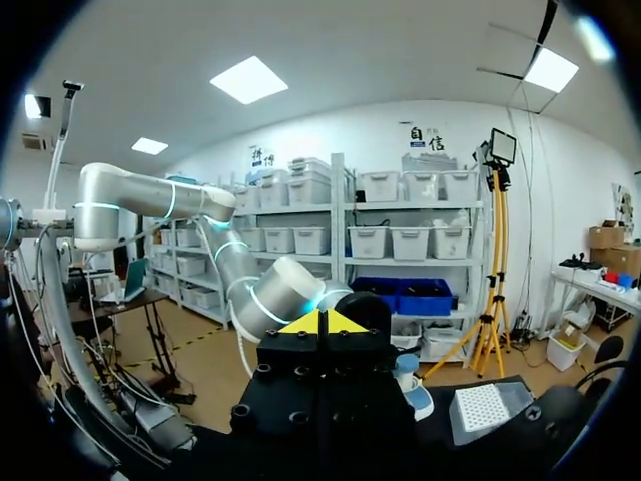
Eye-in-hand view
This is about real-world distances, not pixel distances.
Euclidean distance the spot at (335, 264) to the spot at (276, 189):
85 cm
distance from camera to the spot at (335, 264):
168 cm
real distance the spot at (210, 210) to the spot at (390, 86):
211 cm
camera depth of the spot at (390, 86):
171 cm
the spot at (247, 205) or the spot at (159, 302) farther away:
The spot at (159, 302)
